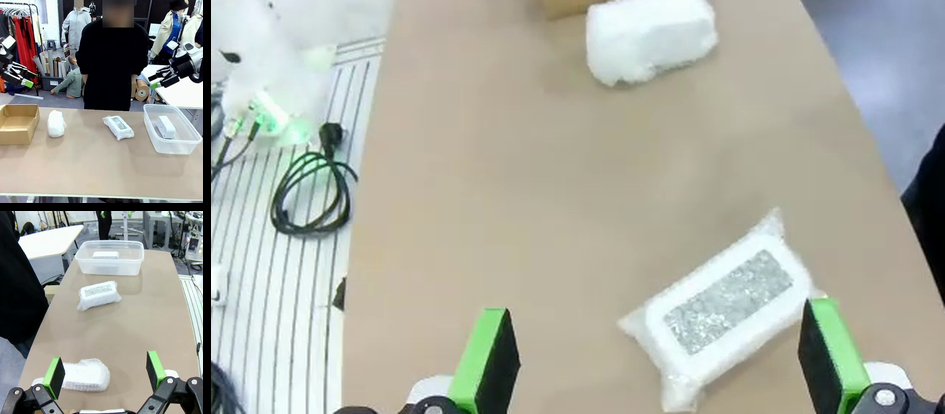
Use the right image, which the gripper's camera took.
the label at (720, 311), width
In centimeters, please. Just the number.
3.9

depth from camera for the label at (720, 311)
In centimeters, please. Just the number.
42.4

